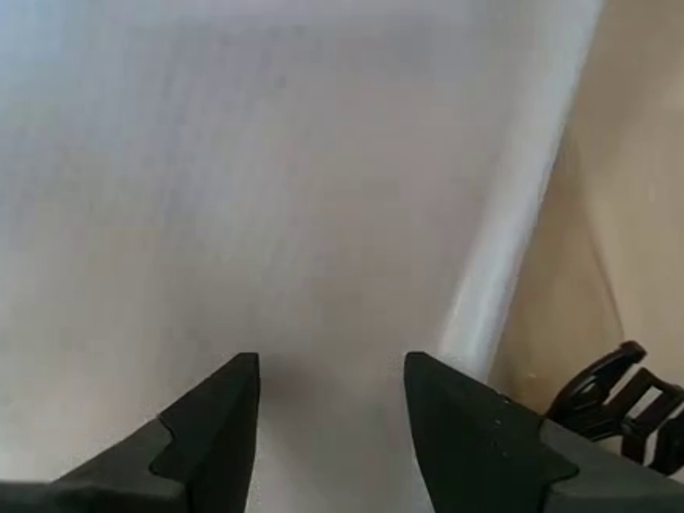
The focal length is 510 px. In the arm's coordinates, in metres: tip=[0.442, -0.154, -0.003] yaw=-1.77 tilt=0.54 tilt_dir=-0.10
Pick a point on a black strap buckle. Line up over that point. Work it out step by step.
Black strap buckle: at (642, 413)
Going straight down, the gripper lands at: (336, 376)
Error right in the image ≈ 0.063 m
Error up in the image ≈ -0.008 m
Image right, in the arm's axes = (cos(yaw), sin(yaw)) = (cos(-1.77), sin(-1.77)) = (-0.198, -0.980)
Image up, in the arm's axes = (-sin(yaw), cos(yaw)) = (0.980, -0.198)
Move = error right · image right + error up · image up = 0.063 · (-0.198, -0.980) + (-0.008) · (0.980, -0.198) = (-0.020, -0.060) m
New position = tip + move = (0.442, -0.154) + (-0.020, -0.060) = (0.422, -0.214) m
Length of the move = √((-0.020)² + (-0.060)²) = 0.063 m
Lined up to begin with (within 0.02 m)? 0.063 ≥ 0.02, so no
